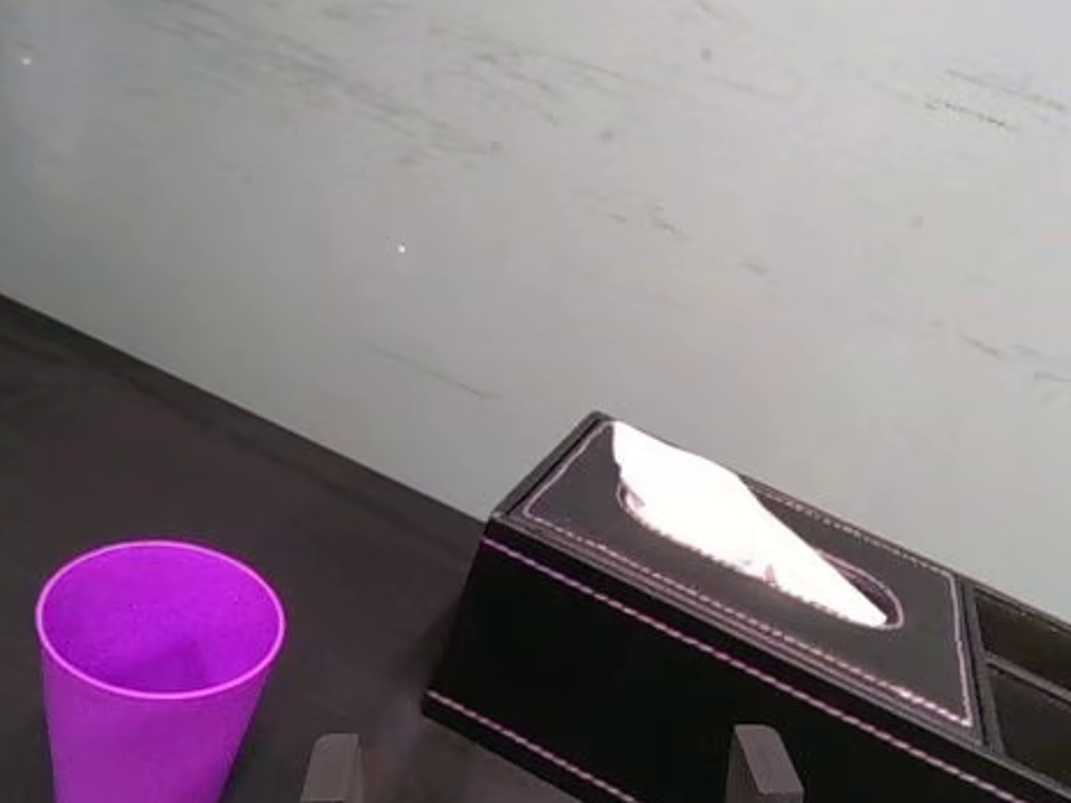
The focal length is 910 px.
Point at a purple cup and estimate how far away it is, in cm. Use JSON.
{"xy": [158, 630], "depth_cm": 28.1}
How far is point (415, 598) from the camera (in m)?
0.41
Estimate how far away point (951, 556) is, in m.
0.65
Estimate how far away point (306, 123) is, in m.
0.72
